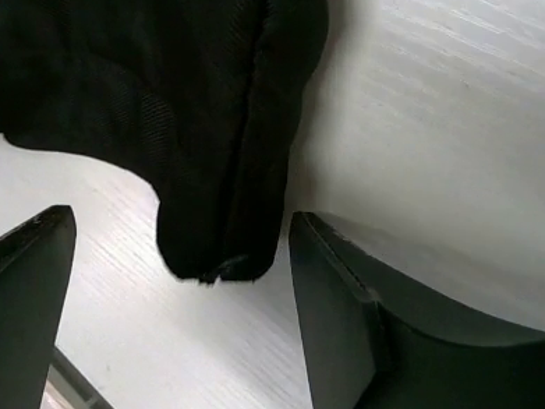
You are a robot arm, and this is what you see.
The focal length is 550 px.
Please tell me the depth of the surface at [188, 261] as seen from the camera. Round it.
Around 15 cm.

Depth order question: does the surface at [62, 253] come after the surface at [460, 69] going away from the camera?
Yes.

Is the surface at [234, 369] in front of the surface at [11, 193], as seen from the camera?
Yes.

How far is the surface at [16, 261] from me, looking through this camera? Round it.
Around 10 cm.

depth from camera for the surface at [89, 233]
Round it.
Around 22 cm.

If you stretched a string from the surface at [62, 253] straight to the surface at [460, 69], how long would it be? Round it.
Around 10 cm.

